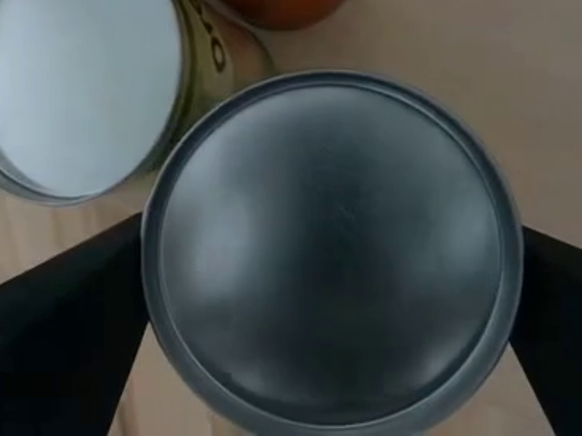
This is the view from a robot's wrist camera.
- Which way is the neighbour at column 62, row 61 from the gripper, left or right? Format: JSON
- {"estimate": "left"}
- Using the camera on the wrist, should the hand be nudged up or down to point right at the neighbour at column 62, row 61? Format: JSON
- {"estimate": "up"}
- Find the depth of the neighbour at column 62, row 61. Use inches. Format: JSON
- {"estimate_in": 4.6}
